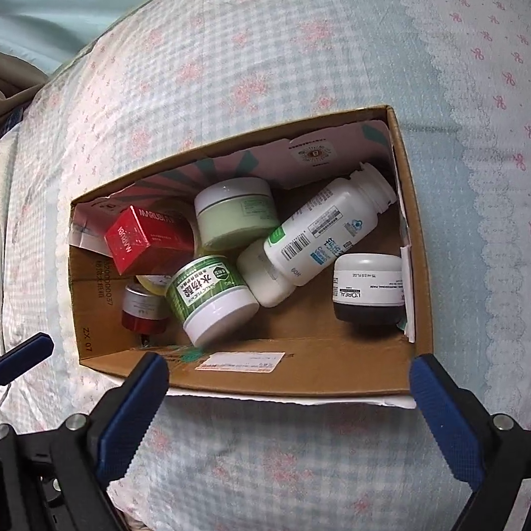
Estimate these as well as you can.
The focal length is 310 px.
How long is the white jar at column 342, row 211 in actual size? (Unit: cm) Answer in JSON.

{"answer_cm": 10.5}

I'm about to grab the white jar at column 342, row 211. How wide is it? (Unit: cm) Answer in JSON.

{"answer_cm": 4.6}

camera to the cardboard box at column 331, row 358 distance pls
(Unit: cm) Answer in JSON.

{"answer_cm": 20.9}

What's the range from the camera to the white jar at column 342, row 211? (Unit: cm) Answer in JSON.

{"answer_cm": 21.2}

